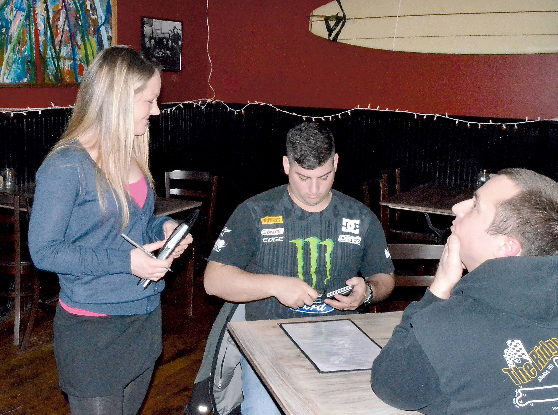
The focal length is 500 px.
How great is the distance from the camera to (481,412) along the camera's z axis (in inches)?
40.6

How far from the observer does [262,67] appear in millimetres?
5941

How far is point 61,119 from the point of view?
4531 mm

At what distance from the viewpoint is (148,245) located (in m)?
1.56

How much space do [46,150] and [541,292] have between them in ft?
14.0

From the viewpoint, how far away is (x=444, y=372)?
1.06 m

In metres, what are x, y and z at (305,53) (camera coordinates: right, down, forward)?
(0.30, -1.71, 5.60)

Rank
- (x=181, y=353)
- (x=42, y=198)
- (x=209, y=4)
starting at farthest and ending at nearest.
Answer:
(x=209, y=4)
(x=181, y=353)
(x=42, y=198)

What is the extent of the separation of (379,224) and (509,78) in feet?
11.0

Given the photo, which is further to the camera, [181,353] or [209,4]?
[209,4]

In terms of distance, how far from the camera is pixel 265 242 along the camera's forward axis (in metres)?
1.99

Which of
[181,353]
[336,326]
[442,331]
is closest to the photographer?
[442,331]

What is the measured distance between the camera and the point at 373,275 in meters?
2.06

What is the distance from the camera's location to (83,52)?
4582 millimetres

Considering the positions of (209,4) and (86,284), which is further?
(209,4)

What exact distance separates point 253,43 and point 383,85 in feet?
5.57

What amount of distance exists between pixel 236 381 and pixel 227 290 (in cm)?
37

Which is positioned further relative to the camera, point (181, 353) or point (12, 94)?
point (12, 94)

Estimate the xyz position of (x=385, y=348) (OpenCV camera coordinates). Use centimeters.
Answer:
(26, 34, 122)

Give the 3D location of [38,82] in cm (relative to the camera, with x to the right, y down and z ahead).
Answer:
(-205, -107, 430)

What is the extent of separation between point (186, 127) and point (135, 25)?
4.29ft

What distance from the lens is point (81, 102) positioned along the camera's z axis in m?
1.51

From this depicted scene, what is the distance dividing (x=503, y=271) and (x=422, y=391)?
0.32 meters
